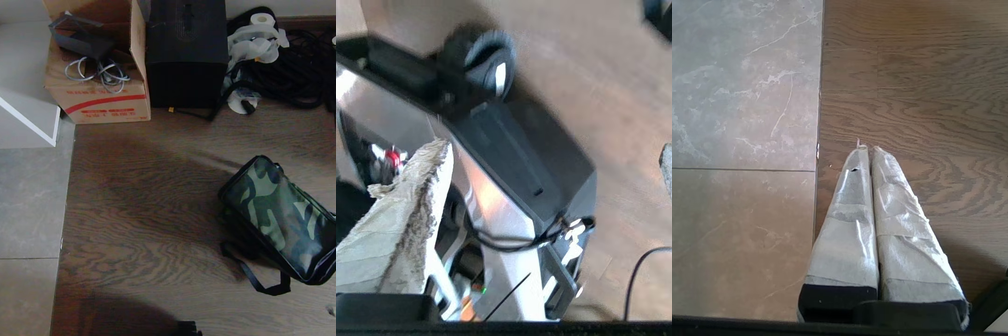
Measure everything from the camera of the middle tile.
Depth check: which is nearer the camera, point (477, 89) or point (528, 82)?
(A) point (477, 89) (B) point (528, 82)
(A)
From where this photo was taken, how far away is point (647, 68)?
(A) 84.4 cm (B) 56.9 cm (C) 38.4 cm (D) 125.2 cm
(C)
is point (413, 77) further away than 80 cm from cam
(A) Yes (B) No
(B)
